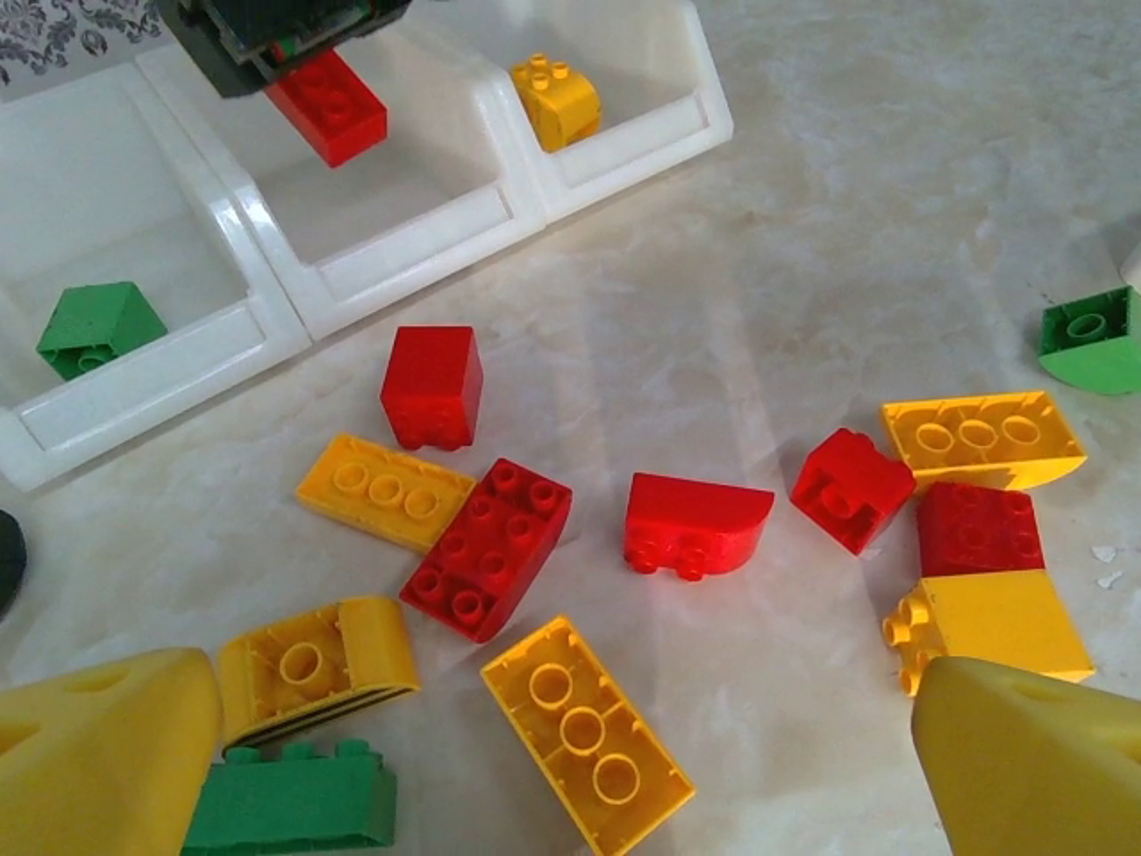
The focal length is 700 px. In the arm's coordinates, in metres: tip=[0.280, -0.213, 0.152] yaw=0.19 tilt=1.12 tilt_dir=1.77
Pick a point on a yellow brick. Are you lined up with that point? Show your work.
Yellow brick: at (585, 732)
Going straight down, the gripper lands at: (574, 834)
Gap right in the image ≈ 0.003 m
Gap up in the image ≈ 0.028 m
Image right, in the arm's axes = (cos(yaw), sin(yaw)) = (cos(0.19), sin(0.19)) = (0.982, 0.189)
Image up, in the arm's axes = (-sin(yaw), cos(yaw)) = (-0.189, 0.982)
Move = gap right · image right + gap up · image up = 0.003 · (0.982, 0.189) + 0.028 · (-0.189, 0.982) = (-0.002, 0.028) m
Goal = tip + move = (0.280, -0.213) + (-0.002, 0.028) = (0.278, -0.185) m
Length of the move = √((-0.002)² + 0.028²) = 0.028 m
Lined up (within 0.02 m)? 0.028 ≥ 0.02, so no
